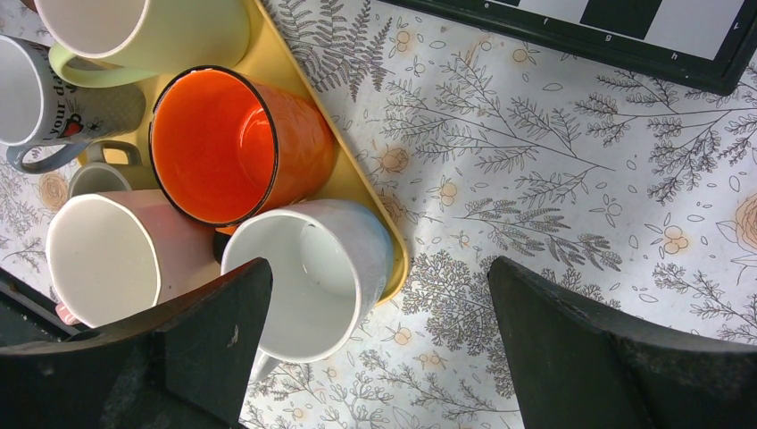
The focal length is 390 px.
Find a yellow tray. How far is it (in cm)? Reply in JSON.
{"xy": [269, 64], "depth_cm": 28.9}
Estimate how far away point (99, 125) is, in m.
0.283
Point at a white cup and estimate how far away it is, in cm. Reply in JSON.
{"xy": [340, 277], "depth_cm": 29.4}
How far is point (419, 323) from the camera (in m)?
0.293
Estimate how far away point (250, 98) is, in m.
0.266
